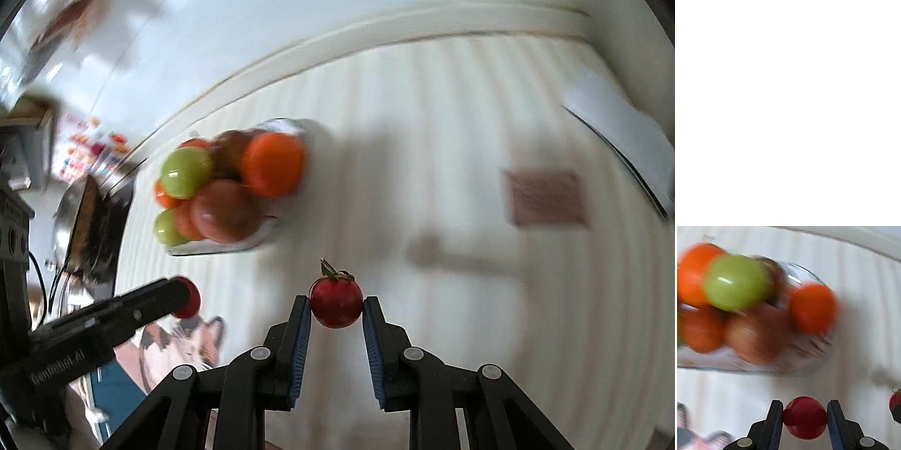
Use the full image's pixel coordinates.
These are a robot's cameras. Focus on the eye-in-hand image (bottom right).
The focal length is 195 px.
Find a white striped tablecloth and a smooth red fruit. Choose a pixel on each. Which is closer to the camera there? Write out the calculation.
White striped tablecloth: at (881, 292), depth ~ 31.9 cm
Smooth red fruit: at (804, 417), depth ~ 11.0 cm
Comparison: 11.0 < 31.9
Closer to the camera: smooth red fruit
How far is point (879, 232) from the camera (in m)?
0.31
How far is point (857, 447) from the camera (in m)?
0.07
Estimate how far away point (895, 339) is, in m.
0.30
